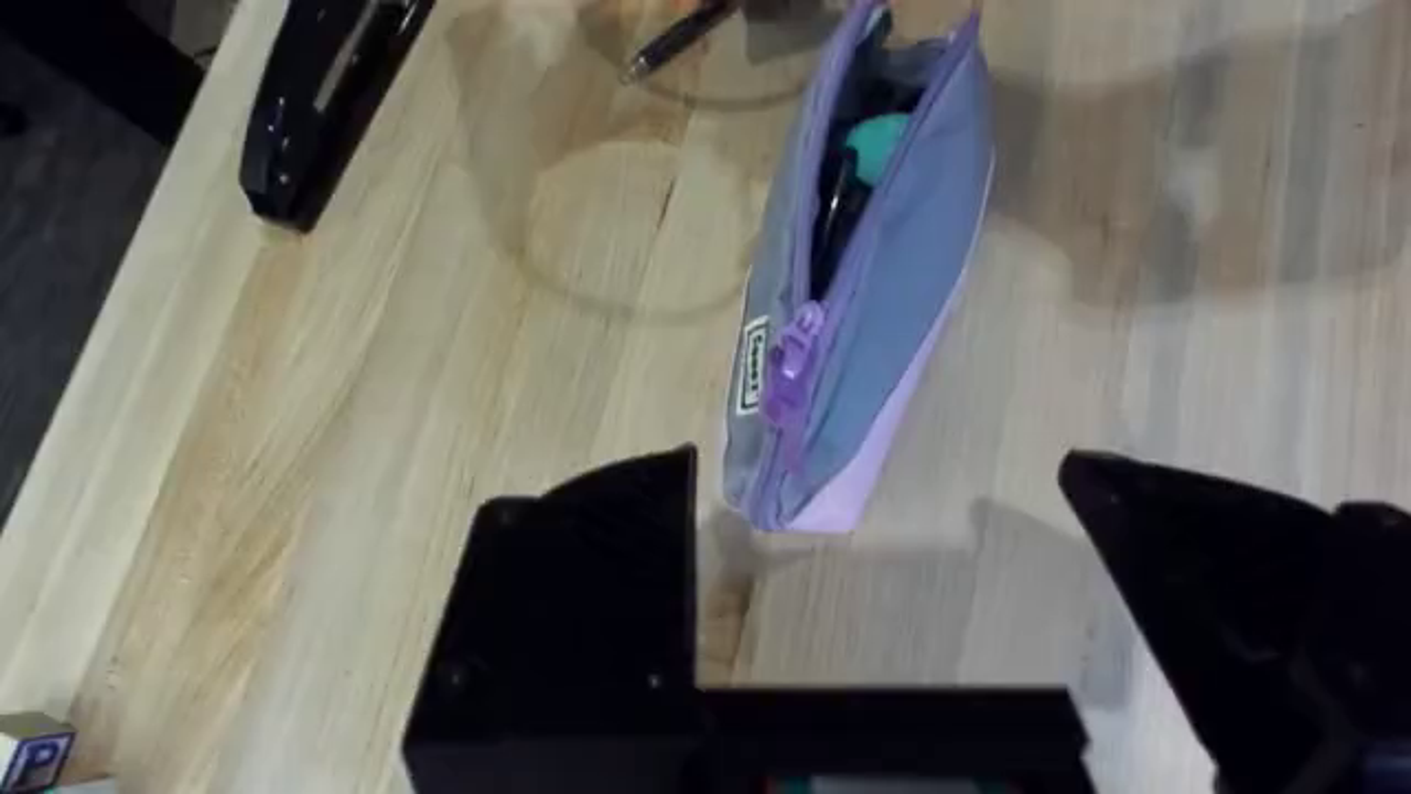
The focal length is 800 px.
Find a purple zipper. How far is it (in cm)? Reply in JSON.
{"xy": [801, 349], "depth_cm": 28.2}
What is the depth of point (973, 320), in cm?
37.2
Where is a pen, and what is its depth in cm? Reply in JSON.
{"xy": [673, 43], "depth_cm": 43.6}
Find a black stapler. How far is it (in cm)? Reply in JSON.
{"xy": [345, 40], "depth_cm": 44.3}
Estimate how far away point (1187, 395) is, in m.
0.347
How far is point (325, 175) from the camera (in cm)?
45.3
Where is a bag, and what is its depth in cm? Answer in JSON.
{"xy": [841, 329], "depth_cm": 29.8}
